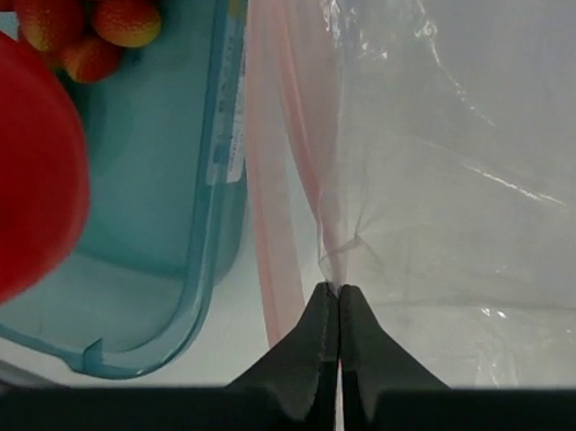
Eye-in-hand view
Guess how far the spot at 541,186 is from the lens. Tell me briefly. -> The camera is 27.7 centimetres from the spot at 541,186.
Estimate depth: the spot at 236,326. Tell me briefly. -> Maybe 36.9 centimetres.
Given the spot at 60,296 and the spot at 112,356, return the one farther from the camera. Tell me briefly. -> The spot at 60,296 sits farther back.
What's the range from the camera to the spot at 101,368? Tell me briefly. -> It's roughly 31.4 centimetres from the lens.
